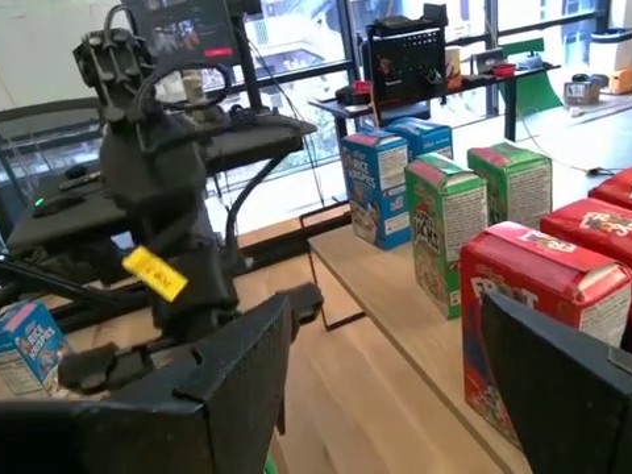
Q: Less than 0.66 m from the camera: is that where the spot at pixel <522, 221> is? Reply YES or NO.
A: YES
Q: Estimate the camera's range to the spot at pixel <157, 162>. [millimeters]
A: 292 mm
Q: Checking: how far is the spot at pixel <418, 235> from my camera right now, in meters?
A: 0.381 m
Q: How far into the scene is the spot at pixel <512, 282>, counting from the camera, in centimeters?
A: 20.5 cm
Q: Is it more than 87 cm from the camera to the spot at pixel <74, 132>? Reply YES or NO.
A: YES
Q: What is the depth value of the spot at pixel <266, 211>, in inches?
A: 128.5 in
